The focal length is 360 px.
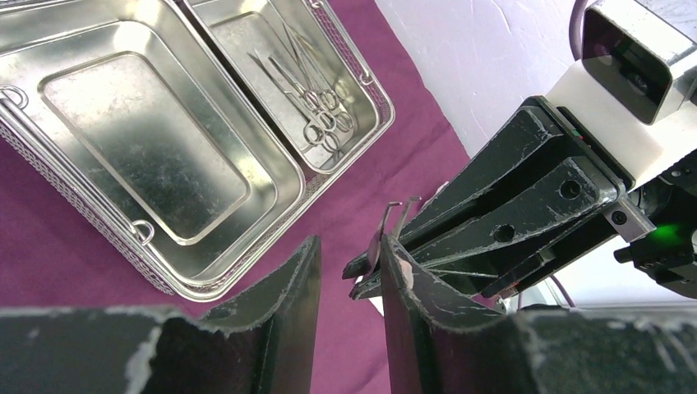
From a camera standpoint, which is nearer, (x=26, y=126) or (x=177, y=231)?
(x=26, y=126)

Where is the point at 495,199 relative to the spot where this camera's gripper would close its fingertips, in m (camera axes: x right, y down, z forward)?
(0.071, -0.018, 0.024)

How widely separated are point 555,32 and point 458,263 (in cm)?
54.8

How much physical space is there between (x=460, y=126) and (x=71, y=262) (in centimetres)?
65.9

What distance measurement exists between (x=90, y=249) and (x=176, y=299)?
7.6 cm

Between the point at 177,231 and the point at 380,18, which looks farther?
the point at 380,18

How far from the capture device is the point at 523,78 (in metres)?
0.62

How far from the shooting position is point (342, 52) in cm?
45.2

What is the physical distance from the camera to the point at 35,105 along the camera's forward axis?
269mm

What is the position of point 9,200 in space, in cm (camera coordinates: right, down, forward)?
(-24.4, 0.2, 25.0)

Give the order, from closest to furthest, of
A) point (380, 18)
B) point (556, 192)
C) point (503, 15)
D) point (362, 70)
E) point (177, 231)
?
1. point (556, 192)
2. point (177, 231)
3. point (362, 70)
4. point (503, 15)
5. point (380, 18)

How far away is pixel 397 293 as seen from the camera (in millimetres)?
91

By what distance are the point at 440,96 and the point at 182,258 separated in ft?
1.87

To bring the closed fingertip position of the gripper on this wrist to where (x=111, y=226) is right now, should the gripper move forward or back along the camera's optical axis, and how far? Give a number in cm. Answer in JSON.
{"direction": "forward", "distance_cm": 8.1}

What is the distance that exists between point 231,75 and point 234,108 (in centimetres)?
3.3

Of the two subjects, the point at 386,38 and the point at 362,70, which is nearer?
the point at 362,70

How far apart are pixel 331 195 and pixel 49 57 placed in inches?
11.63

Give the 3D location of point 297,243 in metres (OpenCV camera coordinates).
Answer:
(-0.064, 0.051, 0.399)

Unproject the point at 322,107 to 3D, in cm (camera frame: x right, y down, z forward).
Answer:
(-4.1, -11.8, 46.5)

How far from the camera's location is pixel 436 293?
0.09 m

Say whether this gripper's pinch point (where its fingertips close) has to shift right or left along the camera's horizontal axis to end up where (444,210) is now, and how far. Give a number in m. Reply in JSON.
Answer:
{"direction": "right", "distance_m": 0.047}

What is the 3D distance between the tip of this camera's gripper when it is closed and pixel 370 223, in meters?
0.33

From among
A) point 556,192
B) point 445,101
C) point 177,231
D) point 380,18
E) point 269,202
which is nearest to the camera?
point 556,192

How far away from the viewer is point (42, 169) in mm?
242

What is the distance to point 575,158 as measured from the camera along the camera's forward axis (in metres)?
0.15

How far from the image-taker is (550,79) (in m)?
0.60

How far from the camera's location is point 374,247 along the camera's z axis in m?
0.18
